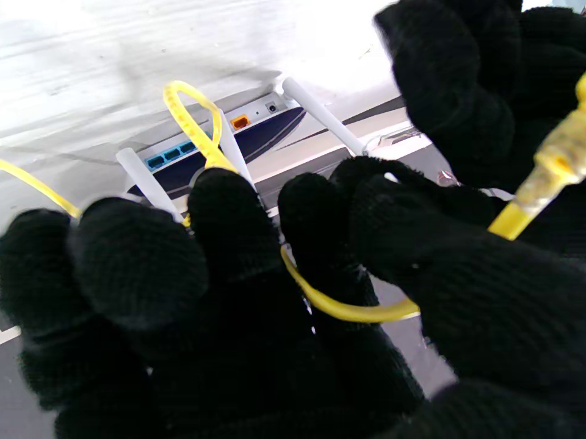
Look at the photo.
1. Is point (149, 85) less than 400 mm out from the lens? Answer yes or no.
Yes.
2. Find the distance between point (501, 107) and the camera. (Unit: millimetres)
Approximately 81 mm.
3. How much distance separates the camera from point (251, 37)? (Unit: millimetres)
Approximately 230 mm.
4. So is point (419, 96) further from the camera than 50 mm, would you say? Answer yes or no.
Yes.
